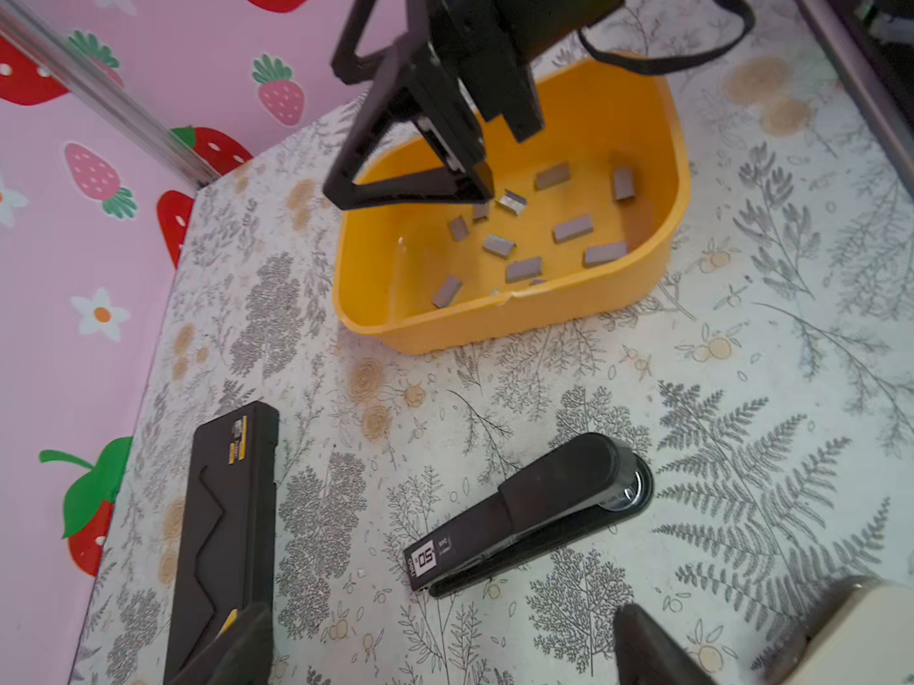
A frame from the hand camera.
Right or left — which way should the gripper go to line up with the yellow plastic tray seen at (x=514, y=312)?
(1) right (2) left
1
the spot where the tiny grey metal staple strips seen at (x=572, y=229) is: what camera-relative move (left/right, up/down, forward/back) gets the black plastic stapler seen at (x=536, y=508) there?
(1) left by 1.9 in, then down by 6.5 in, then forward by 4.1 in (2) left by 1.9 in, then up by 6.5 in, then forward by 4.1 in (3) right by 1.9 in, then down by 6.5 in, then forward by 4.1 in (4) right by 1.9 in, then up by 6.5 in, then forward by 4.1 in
4
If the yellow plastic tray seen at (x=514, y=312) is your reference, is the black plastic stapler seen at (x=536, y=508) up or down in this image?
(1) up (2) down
2
